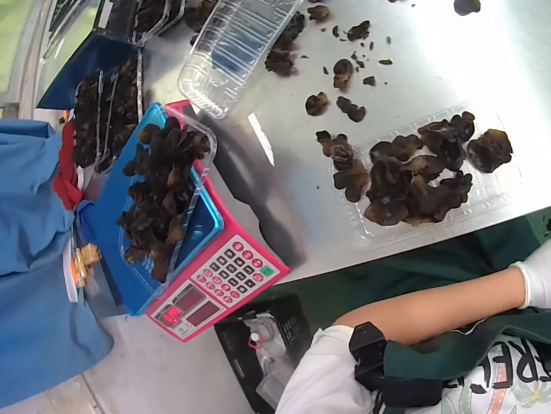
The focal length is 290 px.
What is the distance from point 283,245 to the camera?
438 mm

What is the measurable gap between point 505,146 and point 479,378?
248mm

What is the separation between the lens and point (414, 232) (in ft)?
1.022

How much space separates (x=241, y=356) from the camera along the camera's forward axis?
1.390 metres

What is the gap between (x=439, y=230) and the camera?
11.87 inches

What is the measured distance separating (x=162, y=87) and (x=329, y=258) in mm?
474

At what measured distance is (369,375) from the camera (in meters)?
0.214

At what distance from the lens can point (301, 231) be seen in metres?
0.458

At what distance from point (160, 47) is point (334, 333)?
0.647m

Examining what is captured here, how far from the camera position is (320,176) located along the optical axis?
0.382m

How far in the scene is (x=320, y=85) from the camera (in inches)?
14.72

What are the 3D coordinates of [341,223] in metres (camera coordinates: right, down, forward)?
(0.084, 0.021, 0.368)

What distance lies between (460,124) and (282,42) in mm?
280

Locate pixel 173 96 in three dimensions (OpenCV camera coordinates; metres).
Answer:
(-0.206, -0.216, 0.522)

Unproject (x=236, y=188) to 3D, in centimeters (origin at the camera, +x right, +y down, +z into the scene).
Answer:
(-6.3, -3.0, 46.6)

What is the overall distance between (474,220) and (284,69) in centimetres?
32.7

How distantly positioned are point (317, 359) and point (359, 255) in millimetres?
151

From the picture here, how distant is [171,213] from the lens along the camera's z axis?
328 millimetres
